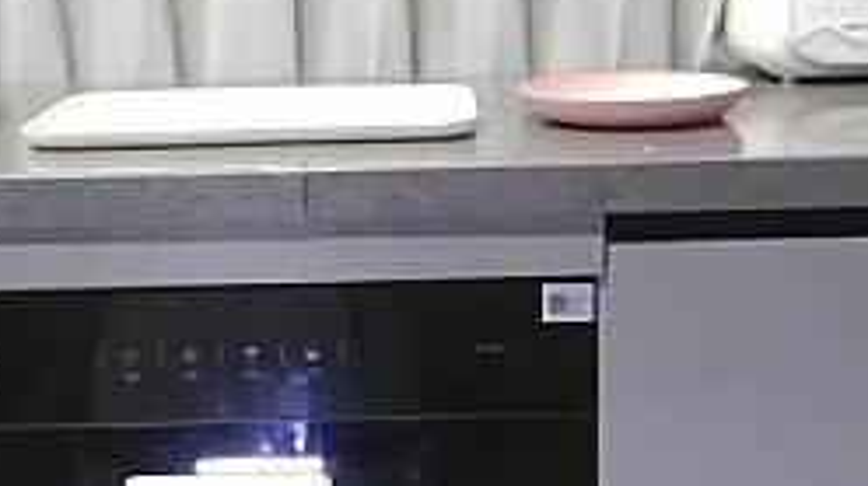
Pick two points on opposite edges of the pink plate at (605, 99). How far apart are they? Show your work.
Physical span ≈ 17.1 cm
Edges: (526, 99), (733, 99)
Span in pixels = 733 - 526 = 207 px
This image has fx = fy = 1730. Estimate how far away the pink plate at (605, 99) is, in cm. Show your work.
Depth = focal length × physical span / span in pixels = 1730 × 17.1 / 207 = 142.9 cm
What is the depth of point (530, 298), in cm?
132.3
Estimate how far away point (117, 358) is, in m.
1.34
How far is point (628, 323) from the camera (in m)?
1.33
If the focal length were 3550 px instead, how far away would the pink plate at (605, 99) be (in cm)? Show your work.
Depth = focal length × physical span / span in pixels = 3550 × 17.1 / 207 = 293.3 cm
